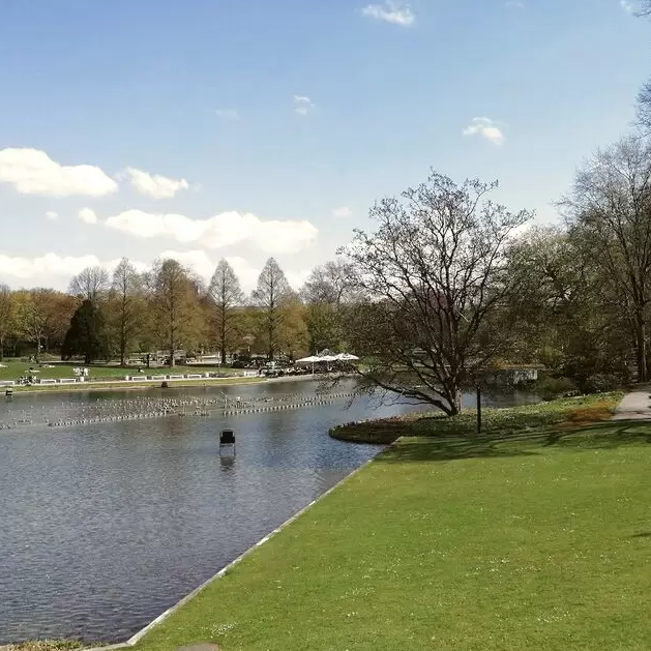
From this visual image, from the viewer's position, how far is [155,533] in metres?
21.5

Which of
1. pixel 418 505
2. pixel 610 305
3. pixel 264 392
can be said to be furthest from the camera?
pixel 264 392

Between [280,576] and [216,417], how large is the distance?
128 ft

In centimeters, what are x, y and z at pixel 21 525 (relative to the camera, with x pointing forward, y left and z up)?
(2313, 975, -642)

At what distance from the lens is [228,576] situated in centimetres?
1529

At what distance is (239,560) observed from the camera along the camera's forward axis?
16542 mm

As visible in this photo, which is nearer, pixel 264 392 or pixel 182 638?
pixel 182 638

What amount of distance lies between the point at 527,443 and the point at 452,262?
1407cm

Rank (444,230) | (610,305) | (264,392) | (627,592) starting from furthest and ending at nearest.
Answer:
(264,392) > (610,305) > (444,230) > (627,592)

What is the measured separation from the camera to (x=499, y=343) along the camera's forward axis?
41.0m

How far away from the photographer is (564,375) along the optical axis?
59.3m

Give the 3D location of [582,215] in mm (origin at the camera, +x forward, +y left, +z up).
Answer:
(53685, -19631, 8377)

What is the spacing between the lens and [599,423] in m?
31.9

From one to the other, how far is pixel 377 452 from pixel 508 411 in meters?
8.78

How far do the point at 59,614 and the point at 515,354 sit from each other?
3133cm

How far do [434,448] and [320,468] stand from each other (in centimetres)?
516

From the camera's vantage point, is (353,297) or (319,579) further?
(353,297)

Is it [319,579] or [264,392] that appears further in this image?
[264,392]

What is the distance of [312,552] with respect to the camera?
52.5 feet

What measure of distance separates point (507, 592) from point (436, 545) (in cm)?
363

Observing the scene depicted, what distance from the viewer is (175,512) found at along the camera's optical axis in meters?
23.8

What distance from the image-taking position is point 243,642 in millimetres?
11195

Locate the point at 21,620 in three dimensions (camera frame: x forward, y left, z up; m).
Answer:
(15.49, 6.54, -6.35)
